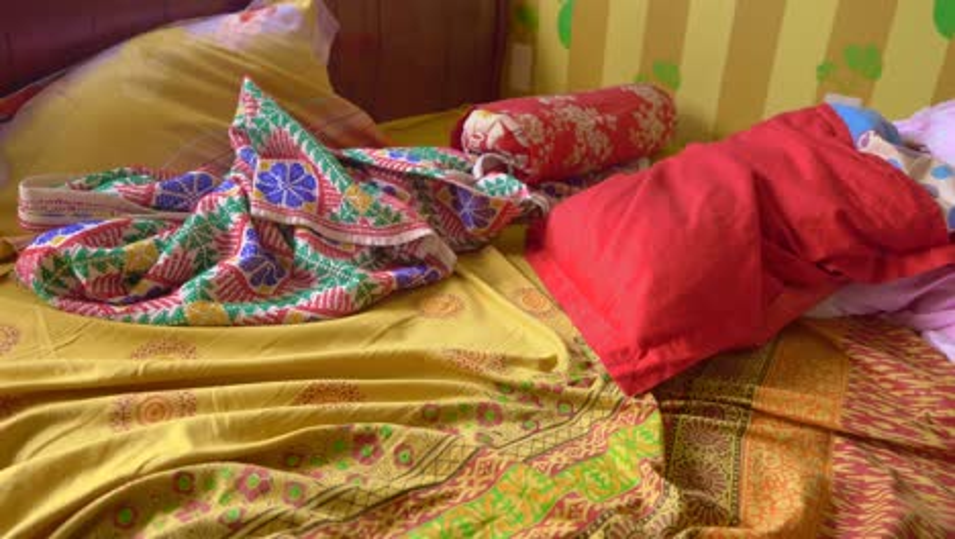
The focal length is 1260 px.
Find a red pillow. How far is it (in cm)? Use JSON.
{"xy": [570, 131], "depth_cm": 258.6}
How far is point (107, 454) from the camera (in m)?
1.851
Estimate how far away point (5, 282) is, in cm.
219.7
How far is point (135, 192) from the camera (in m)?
2.273
